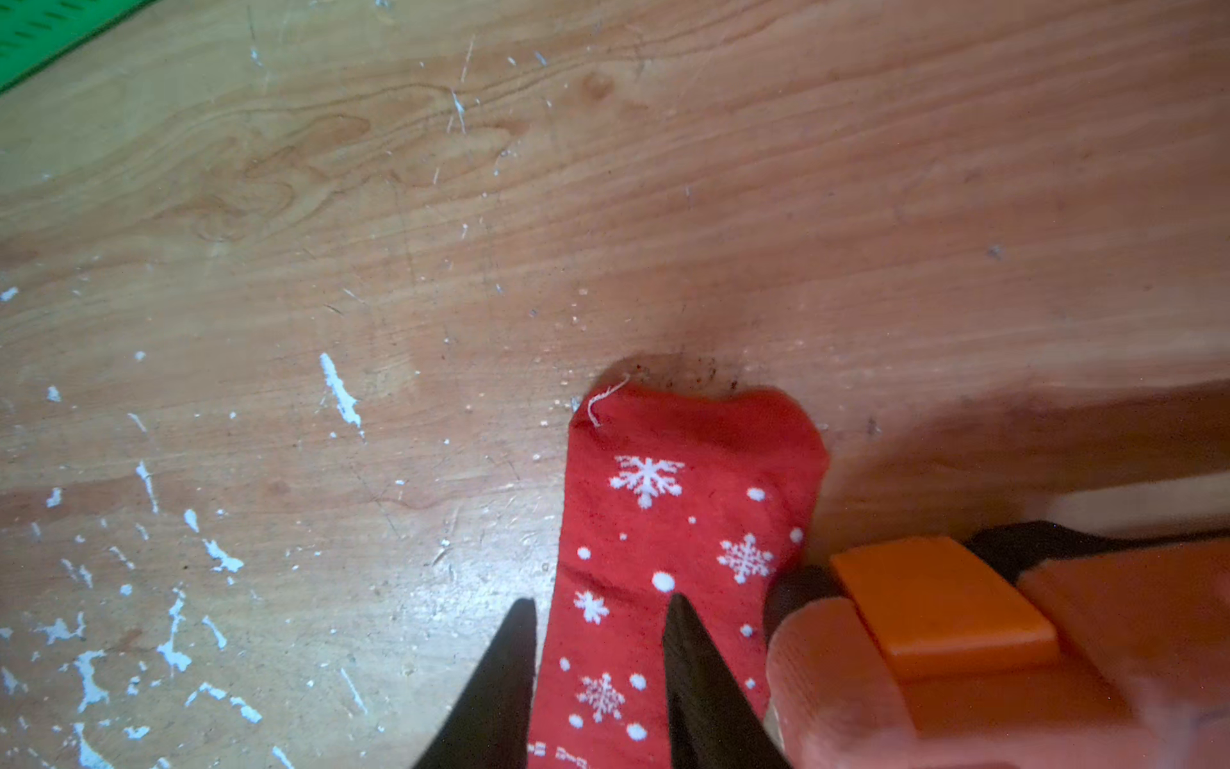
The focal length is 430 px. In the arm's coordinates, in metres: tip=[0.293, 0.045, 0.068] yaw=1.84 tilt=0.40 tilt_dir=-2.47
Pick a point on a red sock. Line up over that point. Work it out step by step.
Red sock: at (689, 479)
Where the gripper would land: (628, 528)
Gap right in the image ~ 0.019 m
Gap up in the image ~ 0.017 m
Image right, in the arm's axes = (cos(yaw), sin(yaw)) = (cos(1.84), sin(1.84)) = (-0.266, 0.964)
Image up, in the arm's axes = (-sin(yaw), cos(yaw)) = (-0.964, -0.266)
Move = gap right * image right + gap up * image up = 0.019 * (-0.266, 0.964) + 0.017 * (-0.964, -0.266) = (-0.021, 0.014) m
New position = tip + move = (0.293, 0.045) + (-0.021, 0.014) = (0.272, 0.059) m
Distance to move = sqrt((-0.021)**2 + 0.014**2) = 0.025 m
Lined up before moving (within 0.02 m)? 0.025 >= 0.02, so no
